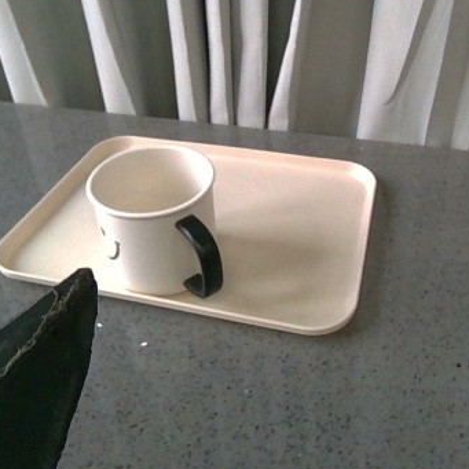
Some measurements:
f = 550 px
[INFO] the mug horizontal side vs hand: left
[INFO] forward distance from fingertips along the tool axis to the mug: 32 cm
